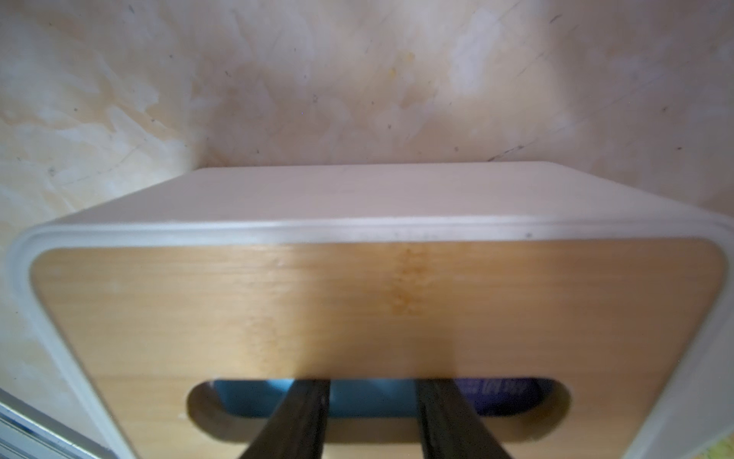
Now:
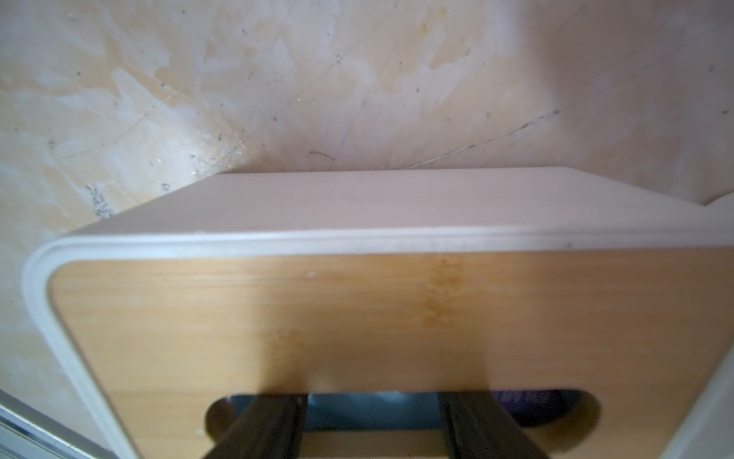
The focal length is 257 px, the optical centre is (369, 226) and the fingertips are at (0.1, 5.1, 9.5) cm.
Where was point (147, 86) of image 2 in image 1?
[139, 121]
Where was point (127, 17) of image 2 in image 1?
[119, 60]
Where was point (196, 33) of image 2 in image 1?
[183, 74]
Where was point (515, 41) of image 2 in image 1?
[478, 84]
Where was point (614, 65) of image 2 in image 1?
[572, 106]
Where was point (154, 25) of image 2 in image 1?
[144, 67]
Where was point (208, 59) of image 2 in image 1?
[195, 97]
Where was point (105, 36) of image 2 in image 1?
[99, 76]
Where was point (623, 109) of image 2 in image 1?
[584, 145]
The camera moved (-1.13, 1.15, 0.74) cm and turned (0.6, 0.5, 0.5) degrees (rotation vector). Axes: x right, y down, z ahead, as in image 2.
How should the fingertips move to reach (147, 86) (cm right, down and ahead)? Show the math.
Same point in image 1: (139, 121)
Lens distortion: small
Corrected for the turn = (139, 121) rotated by (-0.6, -0.5, -0.5) degrees = (135, 125)
Disparity in y = 125 - 86 = 39 px
Pixels from centre = 125 - 226 = -101 px
Depth = (focal length * move down - pixels from centre * move ahead) / disparity = (257 * 1.15 - (-101) * 0.74) / 39 = (295.55 - (-74.74)) / 39 = 370.29 / 39 = 9.5 cm
Right of the camera: about -8.2 cm
Down from the camera: about -4.8 cm
Offset = (right, down, depth) - fingertips = (-8.2, -4.8, 9.5) - (0.1, 5.1, 9.5) = (-8.3, -9.9, 0.0) cm
Between the fingers? no
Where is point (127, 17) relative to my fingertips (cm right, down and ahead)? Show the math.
Same point in image 1: (119, 60)
Lens distortion: small
Corrected for the turn = (119, 60) rotated by (-0.6, -0.5, -0.5) degrees = (115, 65)
Disparity in y = 65 - 17 = 48 px
Pixels from centre = 65 - 226 = -161 px
Depth = (focal length * move down - pixels from centre * move ahead) / disparity = (257 * 1.15 - (-161) * 0.74) / 48 = (295.55 - (-119.14)) / 48 = 414.69 / 48 = 8.6 cm
Right of the camera: about -8.2 cm
Down from the camera: about -6.5 cm
Offset = (right, down, depth) - fingertips = (-8.2, -6.5, 8.6) - (0.1, 5.1, 9.5) = (-8.3, -11.6, -0.9) cm
Between the fingers? no
